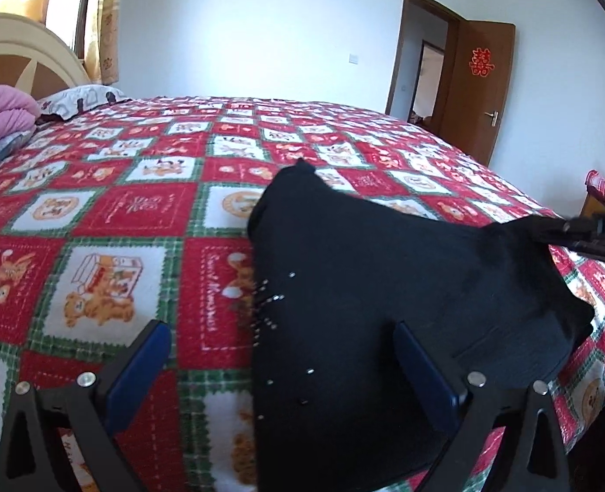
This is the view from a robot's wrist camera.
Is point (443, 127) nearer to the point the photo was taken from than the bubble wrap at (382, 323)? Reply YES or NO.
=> I don't see any bubble wrap in this image.
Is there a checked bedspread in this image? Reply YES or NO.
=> YES.
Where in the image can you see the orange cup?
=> I don't see any orange cup in this image.
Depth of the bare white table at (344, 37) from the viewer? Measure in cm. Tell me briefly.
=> The camera can't see the bare white table from here.
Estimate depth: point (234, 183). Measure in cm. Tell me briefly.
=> 26.0 centimetres or so.
